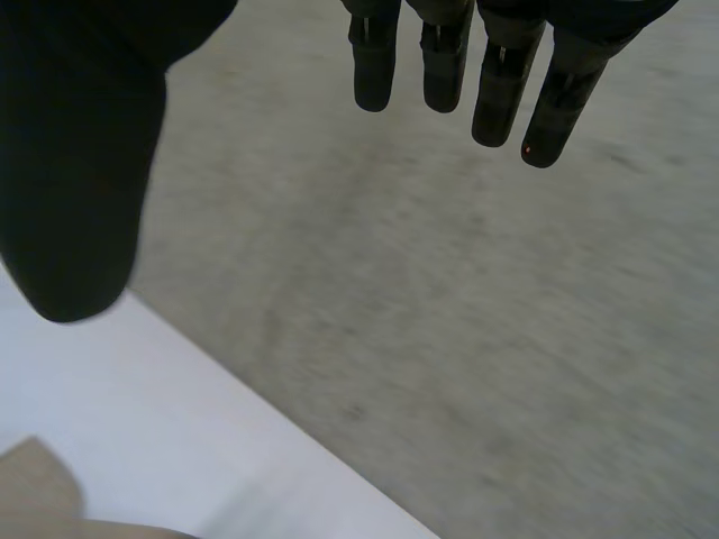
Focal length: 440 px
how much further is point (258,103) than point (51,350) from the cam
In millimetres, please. 184 mm
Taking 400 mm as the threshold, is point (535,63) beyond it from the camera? yes
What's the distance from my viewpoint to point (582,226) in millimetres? 576 mm
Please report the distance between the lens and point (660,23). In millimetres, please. 556 mm
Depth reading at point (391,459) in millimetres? 634 mm
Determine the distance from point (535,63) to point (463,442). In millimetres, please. 526 mm
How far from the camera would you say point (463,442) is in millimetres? 611 mm
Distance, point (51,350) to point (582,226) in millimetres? 669 mm
